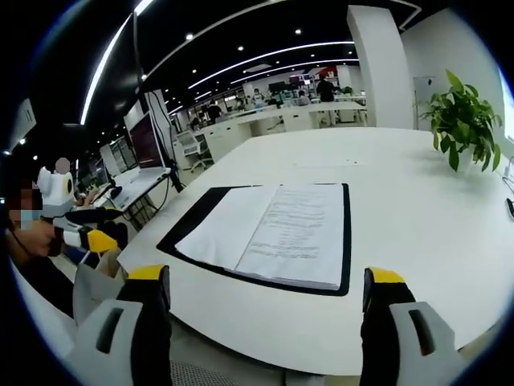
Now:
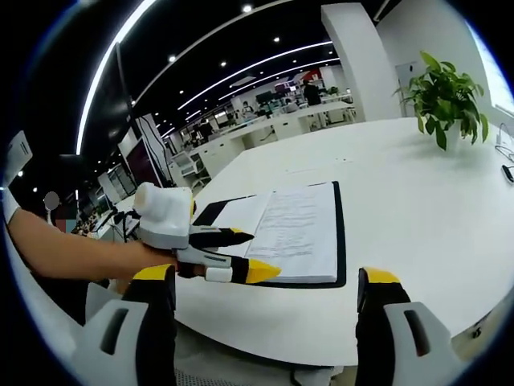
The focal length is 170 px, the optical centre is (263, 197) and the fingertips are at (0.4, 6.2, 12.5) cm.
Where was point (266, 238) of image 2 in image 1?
[269, 234]
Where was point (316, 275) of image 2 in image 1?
[319, 281]
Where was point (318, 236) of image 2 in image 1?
[324, 239]
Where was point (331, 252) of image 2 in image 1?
[336, 259]
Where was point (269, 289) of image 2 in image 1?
[270, 289]
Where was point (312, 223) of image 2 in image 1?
[318, 224]
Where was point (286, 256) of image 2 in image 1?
[289, 256]
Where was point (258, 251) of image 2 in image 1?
[260, 247]
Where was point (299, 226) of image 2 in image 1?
[304, 226]
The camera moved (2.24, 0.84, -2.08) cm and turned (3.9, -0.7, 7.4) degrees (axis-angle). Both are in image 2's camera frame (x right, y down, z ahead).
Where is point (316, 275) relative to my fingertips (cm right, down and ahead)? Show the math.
Same point in image 1: (319, 281)
Lens distortion: too large to triangulate
Depth by eye ≈ 23.6 cm
Right of the camera ≈ 8.1 cm
Down from the camera ≈ 12.1 cm
Offset = (right, down, depth) - fingertips = (8.1, 12.1, 23.6) - (0.4, 6.2, 12.5) = (7.7, 5.9, 11.1) cm
Between the fingers? no
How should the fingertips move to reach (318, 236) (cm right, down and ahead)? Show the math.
Same point in image 1: (324, 239)
Lens distortion: too large to triangulate
Depth by eye ≈ 30.8 cm
Right of the camera ≈ 10.5 cm
Down from the camera ≈ 7.3 cm
Offset = (right, down, depth) - fingertips = (10.5, 7.3, 30.8) - (0.4, 6.2, 12.5) = (10.1, 1.1, 18.3) cm
Between the fingers? no
